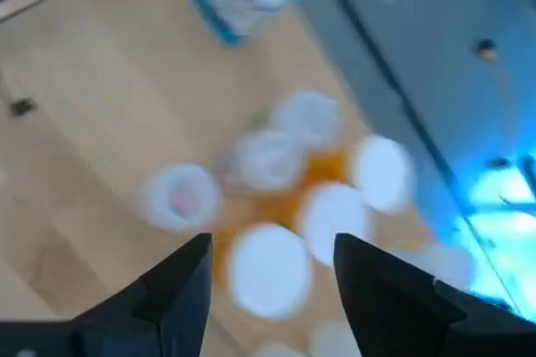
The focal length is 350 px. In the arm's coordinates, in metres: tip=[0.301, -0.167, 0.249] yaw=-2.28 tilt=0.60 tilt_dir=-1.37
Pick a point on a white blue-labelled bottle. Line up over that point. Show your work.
White blue-labelled bottle: at (233, 17)
Spot straight below the gripper: (142, 237)
Error right in the image ≈ 0.024 m
Error up in the image ≈ 0.136 m
Image right, in the arm's axes = (cos(yaw), sin(yaw)) = (cos(-2.28), sin(-2.28)) = (-0.651, -0.759)
Image up, in the arm's axes = (-sin(yaw), cos(yaw)) = (0.759, -0.651)
Move = error right * image right + error up * image up = 0.024 * (-0.651, -0.759) + 0.136 * (0.759, -0.651) = (0.088, -0.107) m
New position = tip + move = (0.301, -0.167) + (0.088, -0.107) = (0.389, -0.274) m
Length of the move = sqrt(0.088^2 + (-0.107)^2) = 0.139 m
Lined up to begin with (within 0.02 m)? 0.139 >= 0.02, so no
